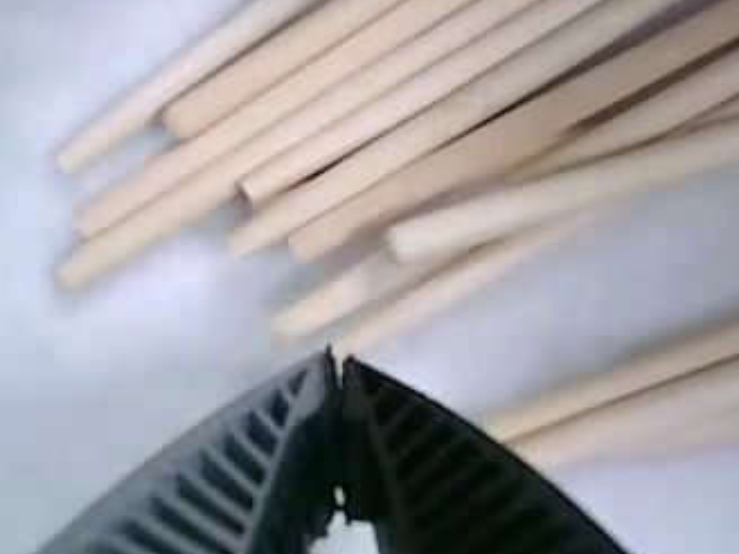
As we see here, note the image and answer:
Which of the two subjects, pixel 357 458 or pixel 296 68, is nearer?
pixel 357 458

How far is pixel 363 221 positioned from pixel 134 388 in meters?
0.041

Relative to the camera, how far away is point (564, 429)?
13.8cm

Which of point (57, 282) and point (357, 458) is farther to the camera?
point (57, 282)

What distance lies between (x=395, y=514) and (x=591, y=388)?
0.155 feet

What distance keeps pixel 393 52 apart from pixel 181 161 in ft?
0.111

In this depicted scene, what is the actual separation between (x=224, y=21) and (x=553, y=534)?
8.9cm

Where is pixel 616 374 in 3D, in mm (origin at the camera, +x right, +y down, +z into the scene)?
(33, 13, 138)

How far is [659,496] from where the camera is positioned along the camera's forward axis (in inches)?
5.37

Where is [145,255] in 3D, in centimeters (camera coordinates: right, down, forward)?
(-3.3, -0.3, 14.9)

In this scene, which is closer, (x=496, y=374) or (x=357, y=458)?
(x=357, y=458)

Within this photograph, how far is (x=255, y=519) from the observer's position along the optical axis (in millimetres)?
98

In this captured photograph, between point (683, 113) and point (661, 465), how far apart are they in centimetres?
4.7

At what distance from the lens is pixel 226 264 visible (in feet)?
0.481

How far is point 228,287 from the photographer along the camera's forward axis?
0.480 ft

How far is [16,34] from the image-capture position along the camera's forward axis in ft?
0.504

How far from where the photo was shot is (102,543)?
95 mm

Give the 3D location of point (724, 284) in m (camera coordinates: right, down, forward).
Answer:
(0.048, 0.001, 0.137)

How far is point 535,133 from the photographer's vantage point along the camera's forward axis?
138 millimetres

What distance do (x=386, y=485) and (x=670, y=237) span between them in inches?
2.32

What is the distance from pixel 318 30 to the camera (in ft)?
0.476
